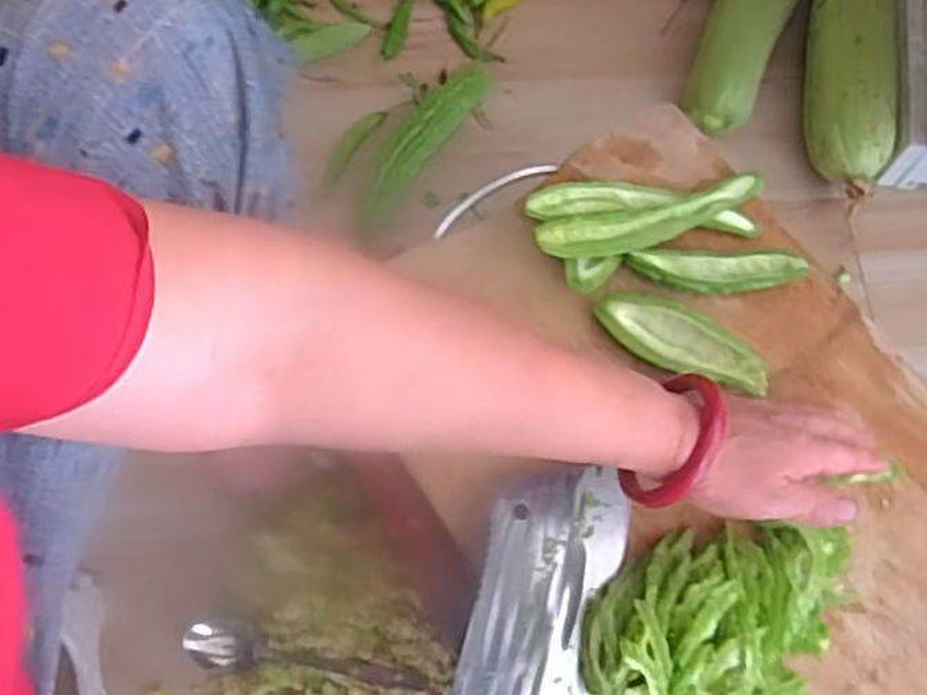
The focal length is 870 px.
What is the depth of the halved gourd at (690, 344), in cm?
53.8
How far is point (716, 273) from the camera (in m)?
0.55
